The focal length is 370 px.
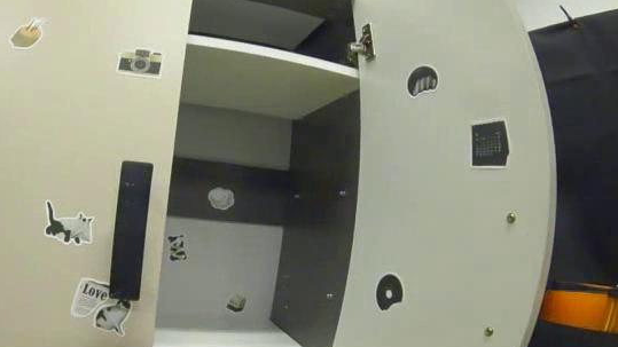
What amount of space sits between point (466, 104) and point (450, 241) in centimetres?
13.5

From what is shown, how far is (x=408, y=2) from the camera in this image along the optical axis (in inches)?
14.99

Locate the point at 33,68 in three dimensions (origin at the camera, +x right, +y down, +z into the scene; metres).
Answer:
(-0.279, -0.143, 0.298)

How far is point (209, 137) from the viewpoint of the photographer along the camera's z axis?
2.213 ft

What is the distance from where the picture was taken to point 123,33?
34.9cm

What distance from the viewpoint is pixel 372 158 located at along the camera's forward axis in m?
0.447

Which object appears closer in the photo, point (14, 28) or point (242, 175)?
point (14, 28)

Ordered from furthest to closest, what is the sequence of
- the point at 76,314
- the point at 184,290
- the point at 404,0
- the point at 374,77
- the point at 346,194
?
the point at 184,290, the point at 346,194, the point at 374,77, the point at 404,0, the point at 76,314

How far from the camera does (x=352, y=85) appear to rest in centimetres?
50.6

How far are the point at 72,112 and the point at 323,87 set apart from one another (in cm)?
34.4

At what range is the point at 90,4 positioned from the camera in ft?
1.101

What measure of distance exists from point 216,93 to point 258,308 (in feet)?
1.578

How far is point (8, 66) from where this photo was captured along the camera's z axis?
284 mm

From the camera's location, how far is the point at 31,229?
28.1cm

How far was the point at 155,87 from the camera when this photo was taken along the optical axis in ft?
1.171

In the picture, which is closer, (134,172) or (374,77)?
(134,172)

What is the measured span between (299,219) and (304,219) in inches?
0.96

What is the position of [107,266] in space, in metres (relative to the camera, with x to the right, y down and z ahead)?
(-0.197, 0.105, 0.312)

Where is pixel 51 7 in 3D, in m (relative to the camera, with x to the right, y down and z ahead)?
(-0.274, -0.240, 0.314)

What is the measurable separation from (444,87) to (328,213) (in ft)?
0.969

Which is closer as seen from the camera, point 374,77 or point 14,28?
point 14,28

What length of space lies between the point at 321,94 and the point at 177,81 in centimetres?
25.2

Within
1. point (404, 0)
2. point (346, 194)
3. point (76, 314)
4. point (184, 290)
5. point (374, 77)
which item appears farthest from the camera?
point (184, 290)
